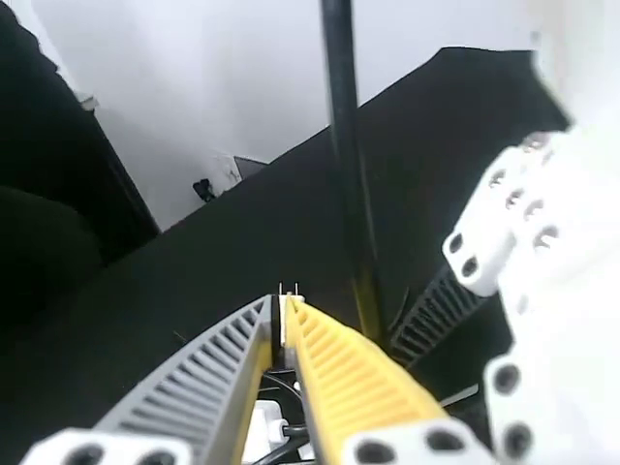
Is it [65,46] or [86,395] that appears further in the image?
[65,46]

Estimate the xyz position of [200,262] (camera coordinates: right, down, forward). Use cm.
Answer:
(-9.4, 3.3, 41.8)

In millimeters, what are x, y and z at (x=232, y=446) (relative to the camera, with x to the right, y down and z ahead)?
(-13, 42, 86)

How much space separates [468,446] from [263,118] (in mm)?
946

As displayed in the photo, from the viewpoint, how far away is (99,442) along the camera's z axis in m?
0.07

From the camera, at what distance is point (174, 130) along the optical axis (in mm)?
1146

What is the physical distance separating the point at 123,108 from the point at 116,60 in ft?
0.45

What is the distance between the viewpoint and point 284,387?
0.918ft

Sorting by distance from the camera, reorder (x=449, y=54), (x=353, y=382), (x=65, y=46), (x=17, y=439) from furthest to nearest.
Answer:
(x=65, y=46)
(x=449, y=54)
(x=17, y=439)
(x=353, y=382)

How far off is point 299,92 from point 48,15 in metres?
0.67

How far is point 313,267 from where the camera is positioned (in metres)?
0.36

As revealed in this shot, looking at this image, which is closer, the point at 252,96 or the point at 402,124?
the point at 402,124

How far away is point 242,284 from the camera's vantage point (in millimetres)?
372

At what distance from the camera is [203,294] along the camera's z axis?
14.89 inches

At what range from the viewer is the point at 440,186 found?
1.309 ft

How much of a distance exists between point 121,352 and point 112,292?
0.290 ft

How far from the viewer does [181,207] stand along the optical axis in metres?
1.38

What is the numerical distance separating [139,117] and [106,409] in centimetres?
99.1

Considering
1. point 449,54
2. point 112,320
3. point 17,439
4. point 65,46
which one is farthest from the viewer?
point 65,46

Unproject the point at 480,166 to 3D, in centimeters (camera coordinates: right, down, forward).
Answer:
(16.6, -5.5, 40.3)

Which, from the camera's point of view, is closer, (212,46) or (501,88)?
(501,88)

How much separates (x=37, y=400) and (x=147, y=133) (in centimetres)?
96.3

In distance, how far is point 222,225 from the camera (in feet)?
1.50
